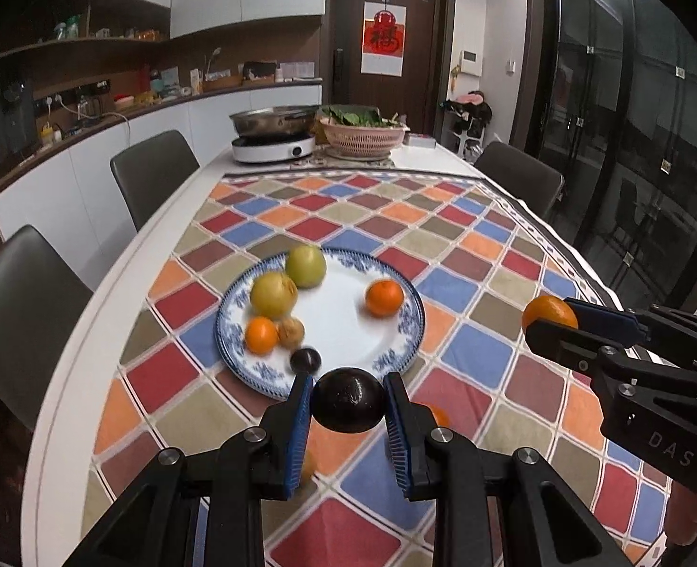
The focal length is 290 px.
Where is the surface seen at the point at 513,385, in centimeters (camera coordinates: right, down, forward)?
(16.3, 9.7, 24.1)

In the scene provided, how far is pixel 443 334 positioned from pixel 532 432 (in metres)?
0.138

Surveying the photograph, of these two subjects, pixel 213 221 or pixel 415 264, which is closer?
pixel 415 264

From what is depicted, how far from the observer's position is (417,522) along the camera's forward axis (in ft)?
0.492

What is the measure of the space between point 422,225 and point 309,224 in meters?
0.189

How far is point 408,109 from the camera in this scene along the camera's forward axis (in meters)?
2.082

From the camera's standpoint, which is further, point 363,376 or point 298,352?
point 298,352

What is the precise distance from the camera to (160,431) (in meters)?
0.189

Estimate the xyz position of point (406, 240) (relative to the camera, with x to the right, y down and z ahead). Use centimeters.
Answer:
(8.7, -6.6, 43.5)

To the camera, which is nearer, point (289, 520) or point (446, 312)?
point (289, 520)

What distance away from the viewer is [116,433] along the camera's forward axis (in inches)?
6.95

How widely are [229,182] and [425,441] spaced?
0.700 meters

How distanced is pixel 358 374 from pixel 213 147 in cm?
204.8

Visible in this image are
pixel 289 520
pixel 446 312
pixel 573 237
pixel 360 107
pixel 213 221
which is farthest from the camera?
pixel 573 237

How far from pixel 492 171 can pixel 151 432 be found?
100.7 centimetres

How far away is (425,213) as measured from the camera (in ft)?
1.689

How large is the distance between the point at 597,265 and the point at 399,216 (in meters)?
1.429

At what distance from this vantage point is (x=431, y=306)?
0.324 m

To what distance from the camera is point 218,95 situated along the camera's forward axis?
146.5cm

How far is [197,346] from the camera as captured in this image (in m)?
0.265

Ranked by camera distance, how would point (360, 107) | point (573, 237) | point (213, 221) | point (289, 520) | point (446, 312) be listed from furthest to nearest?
1. point (573, 237)
2. point (360, 107)
3. point (213, 221)
4. point (446, 312)
5. point (289, 520)

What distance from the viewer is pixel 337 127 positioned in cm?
68.4

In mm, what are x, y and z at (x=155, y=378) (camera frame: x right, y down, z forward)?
(-190, 89, 230)
